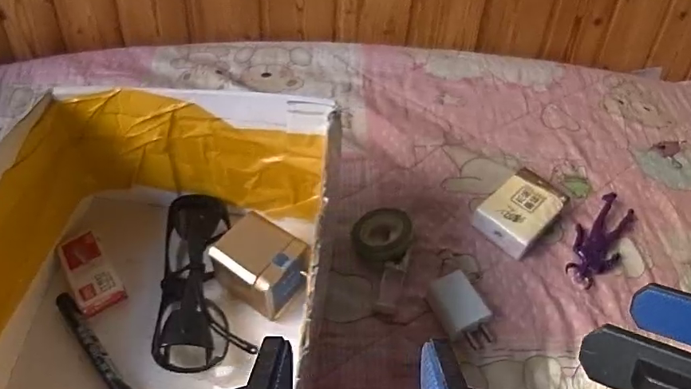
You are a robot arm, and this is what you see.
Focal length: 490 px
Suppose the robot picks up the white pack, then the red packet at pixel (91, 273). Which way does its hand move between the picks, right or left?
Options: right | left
left
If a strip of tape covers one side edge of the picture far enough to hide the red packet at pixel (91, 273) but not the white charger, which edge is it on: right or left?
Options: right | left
left
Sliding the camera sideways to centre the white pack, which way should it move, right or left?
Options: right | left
right
